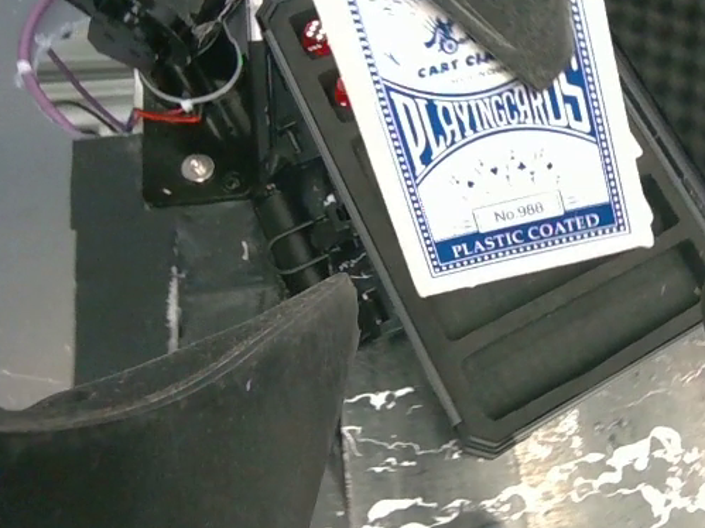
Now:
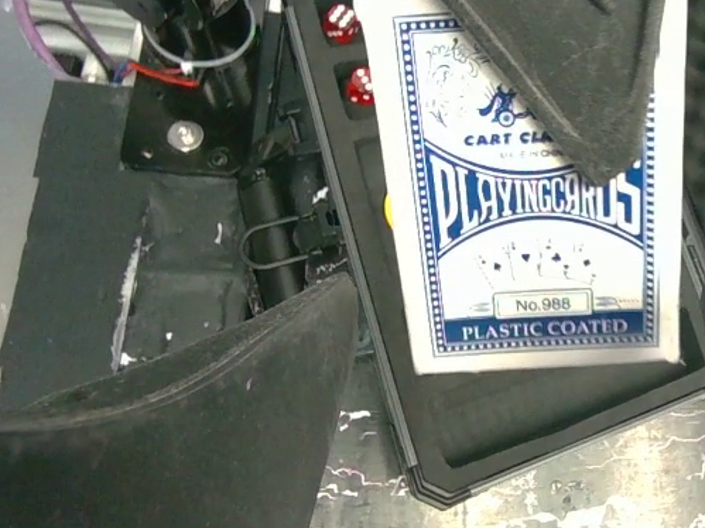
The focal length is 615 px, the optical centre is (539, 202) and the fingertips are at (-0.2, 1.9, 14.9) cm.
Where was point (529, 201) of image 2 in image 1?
[486, 118]
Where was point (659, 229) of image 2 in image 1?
[608, 122]
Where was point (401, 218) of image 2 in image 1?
[378, 155]
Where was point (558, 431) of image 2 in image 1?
[588, 371]
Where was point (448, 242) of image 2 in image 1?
[423, 169]
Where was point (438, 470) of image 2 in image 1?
[482, 424]
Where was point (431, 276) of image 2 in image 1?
[414, 203]
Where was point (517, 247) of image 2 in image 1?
[485, 163]
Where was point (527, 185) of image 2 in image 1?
[481, 104]
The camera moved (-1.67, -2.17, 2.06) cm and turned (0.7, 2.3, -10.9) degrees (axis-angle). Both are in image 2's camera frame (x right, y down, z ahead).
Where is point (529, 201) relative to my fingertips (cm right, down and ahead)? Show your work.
Same point in image 1: (486, 118)
Lens distortion: small
Without the rotation = (486, 118) rotated by (-0.7, -2.3, 10.9) degrees = (477, 114)
Parallax in y = 114 - 201 = -87 px
Pixels from centre = 114 - 202 = -88 px
Depth = (focal length * move down - pixels from centre * move ahead) / parallax = (615 * (-2.17) - (-88) * 2.06) / (-87) = (-1334.55 - (-181.28)) / (-87) = -1153.27 / (-87) = 13.3 cm
Right of the camera = (x - centre x) * depth / focal length = (529 - 539) * 13.3 / 615 = -0.2 cm
Down from the camera = (y - centre y) * depth / focal length = (201 - 202) * 13.3 / 615 = 0.0 cm
From the fingertips = (right, down, depth) - fingertips = (-0.2, 0.0, 13.3) - (-0.2, 1.9, 14.9) = (0.0, -1.9, -1.6) cm
Between the fingers? no
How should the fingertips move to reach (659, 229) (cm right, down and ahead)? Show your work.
Same point in image 1: (608, 122)
Lens distortion: small
Without the rotation = (608, 122) rotated by (-0.7, -2.3, 10.9) degrees = (596, 142)
Parallax in y = 142 - 229 = -87 px
Pixels from centre = 142 - 202 = -60 px
Depth = (focal length * move down - pixels from centre * move ahead) / parallax = (615 * (-2.17) - (-60) * 2.06) / (-87) = (-1334.55 - (-123.6)) / (-87) = -1210.95 / (-87) = 13.9 cm
Right of the camera = (x - centre x) * depth / focal length = (659 - 539) * 13.9 / 615 = 2.7 cm
Down from the camera = (y - centre y) * depth / focal length = (229 - 202) * 13.9 / 615 = 0.6 cm
From the fingertips = (right, down, depth) - fingertips = (2.7, 0.6, 13.9) - (-0.2, 1.9, 14.9) = (2.9, -1.3, -1.0) cm
Between the fingers? maybe
